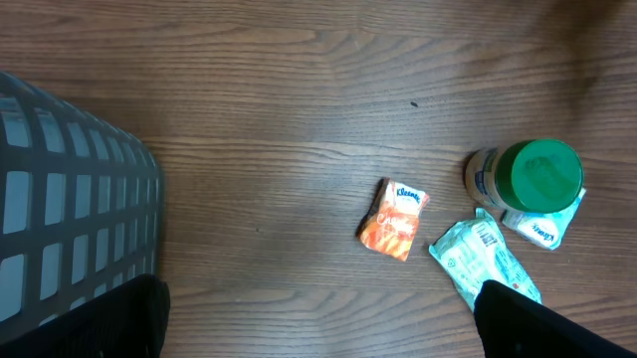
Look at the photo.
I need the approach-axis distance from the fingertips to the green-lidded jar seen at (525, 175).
around 18.0 centimetres
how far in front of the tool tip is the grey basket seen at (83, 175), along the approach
around 10.3 centimetres
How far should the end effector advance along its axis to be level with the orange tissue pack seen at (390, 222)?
around 20.4 centimetres
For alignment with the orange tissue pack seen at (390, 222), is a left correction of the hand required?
no
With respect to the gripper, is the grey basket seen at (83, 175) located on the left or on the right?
left
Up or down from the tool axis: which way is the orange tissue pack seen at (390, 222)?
down
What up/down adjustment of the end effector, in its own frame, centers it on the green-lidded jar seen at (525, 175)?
4.6 centimetres down
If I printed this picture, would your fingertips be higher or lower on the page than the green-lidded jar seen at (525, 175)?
lower
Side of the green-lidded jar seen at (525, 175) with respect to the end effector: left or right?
right
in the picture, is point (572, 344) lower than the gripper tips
yes
